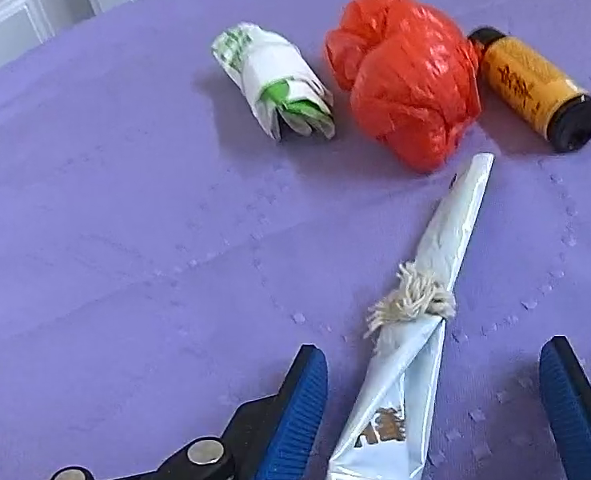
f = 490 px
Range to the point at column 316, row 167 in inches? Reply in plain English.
About 6.9 inches from the camera.
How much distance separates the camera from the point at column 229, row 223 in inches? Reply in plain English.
Estimated at 6.6 inches.
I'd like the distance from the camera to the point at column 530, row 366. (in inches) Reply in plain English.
It's 4.3 inches away.
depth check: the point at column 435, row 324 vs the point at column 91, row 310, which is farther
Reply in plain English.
Looks like the point at column 91, row 310.
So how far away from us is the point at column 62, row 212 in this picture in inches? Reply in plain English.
Approximately 7.9 inches.
